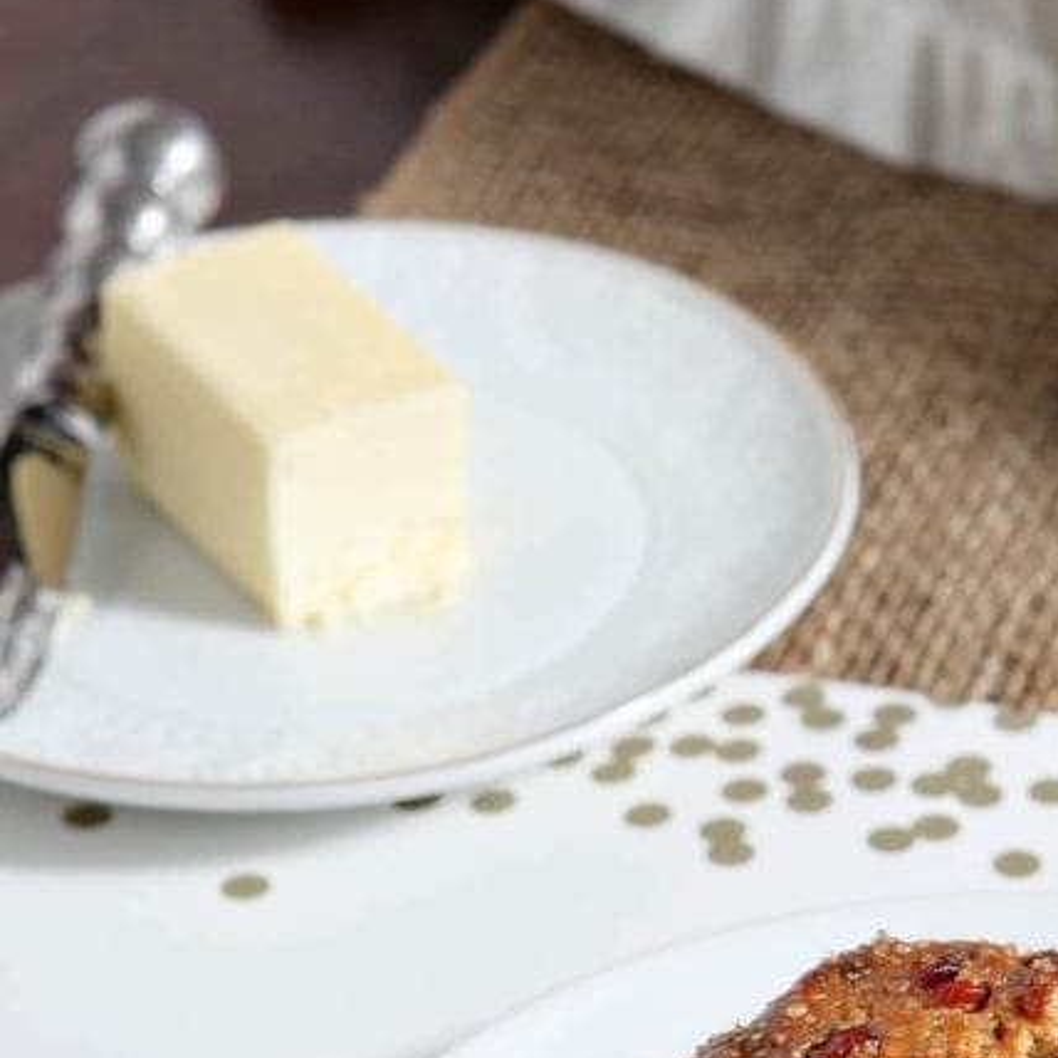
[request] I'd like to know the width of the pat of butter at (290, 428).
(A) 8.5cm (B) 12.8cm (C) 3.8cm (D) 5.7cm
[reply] C
